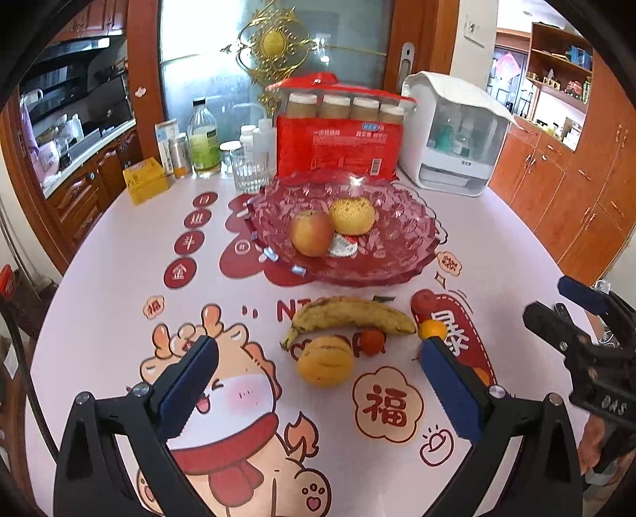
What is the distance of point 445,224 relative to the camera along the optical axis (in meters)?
0.461

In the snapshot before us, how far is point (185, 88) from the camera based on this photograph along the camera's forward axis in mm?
443

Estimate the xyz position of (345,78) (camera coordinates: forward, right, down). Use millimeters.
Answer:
(500, 78, -508)

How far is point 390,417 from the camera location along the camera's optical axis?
0.712 ft

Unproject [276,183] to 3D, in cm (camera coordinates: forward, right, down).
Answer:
(38.2, -6.5, -14.2)

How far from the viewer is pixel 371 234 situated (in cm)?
40.6

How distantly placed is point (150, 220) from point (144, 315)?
23.9 cm

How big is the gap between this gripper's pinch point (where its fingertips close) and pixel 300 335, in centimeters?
15.6

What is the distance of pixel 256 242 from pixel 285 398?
0.583 ft

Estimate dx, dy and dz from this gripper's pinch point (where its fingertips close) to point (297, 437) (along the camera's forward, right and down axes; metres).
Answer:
(0.070, -0.019, 0.131)

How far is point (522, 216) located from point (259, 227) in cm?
219.4

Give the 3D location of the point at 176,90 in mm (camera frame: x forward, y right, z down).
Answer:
(438, -373, -477)

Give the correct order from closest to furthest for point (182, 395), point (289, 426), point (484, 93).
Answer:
point (182, 395) → point (289, 426) → point (484, 93)

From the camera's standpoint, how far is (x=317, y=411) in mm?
221

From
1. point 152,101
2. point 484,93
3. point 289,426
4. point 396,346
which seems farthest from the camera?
point 152,101

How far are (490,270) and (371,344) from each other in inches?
12.08

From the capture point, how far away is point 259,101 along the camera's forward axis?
1.703 ft

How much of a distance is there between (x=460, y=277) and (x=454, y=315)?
3.35 inches

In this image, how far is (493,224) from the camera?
0.493 metres

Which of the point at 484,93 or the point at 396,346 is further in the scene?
the point at 484,93

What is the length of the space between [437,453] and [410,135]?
63.1cm

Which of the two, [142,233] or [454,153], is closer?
[142,233]

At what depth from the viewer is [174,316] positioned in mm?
280

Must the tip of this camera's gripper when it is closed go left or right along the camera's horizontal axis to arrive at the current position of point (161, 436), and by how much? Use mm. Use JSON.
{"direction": "left", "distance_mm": 48}

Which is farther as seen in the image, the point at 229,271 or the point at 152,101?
the point at 152,101

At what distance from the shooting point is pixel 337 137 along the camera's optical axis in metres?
0.439

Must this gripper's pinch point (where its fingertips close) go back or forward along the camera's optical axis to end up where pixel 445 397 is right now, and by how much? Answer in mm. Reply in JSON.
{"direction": "back", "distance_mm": 52}
